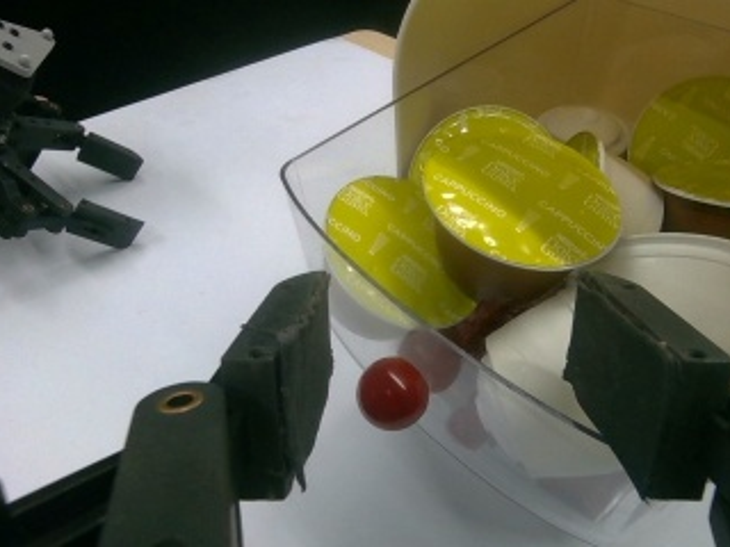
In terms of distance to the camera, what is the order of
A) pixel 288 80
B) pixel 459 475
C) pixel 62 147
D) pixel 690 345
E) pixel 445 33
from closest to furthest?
pixel 690 345 < pixel 445 33 < pixel 459 475 < pixel 62 147 < pixel 288 80

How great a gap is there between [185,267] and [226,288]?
0.035 meters

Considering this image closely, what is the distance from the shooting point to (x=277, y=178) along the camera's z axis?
402 mm

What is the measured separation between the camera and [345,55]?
1.846 feet

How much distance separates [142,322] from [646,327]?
0.287m

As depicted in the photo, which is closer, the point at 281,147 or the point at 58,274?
the point at 58,274

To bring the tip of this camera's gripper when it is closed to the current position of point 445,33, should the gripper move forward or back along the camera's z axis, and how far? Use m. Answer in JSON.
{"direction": "forward", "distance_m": 0.037}

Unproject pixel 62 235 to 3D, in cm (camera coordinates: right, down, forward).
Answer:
(-20.6, -2.6, 35.4)

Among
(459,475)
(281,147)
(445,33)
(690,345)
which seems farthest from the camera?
(281,147)

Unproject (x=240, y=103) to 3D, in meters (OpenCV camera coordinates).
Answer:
(-0.118, -0.163, 0.485)

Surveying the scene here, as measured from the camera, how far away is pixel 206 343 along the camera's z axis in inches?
11.44

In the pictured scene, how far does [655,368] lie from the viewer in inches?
2.74

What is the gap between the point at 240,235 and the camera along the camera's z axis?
0.355m

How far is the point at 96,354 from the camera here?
0.938ft

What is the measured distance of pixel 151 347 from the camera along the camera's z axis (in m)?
0.289

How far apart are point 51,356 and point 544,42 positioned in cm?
29.4

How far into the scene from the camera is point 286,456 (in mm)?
75

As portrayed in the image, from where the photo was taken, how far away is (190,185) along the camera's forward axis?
1.297 feet

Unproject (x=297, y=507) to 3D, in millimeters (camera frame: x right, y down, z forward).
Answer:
(-30, 106, 226)

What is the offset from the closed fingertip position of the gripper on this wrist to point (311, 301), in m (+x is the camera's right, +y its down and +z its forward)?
(-0.027, -0.004, -0.022)

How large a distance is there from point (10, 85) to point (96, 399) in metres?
0.179

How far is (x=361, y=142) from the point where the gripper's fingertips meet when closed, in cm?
7.1

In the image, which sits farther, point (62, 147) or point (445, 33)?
point (62, 147)

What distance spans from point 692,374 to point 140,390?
0.266 metres

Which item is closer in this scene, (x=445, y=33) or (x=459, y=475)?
(x=445, y=33)

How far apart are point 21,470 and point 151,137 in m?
0.293

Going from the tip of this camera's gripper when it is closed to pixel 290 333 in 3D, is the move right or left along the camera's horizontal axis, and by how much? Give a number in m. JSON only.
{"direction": "left", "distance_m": 0.029}
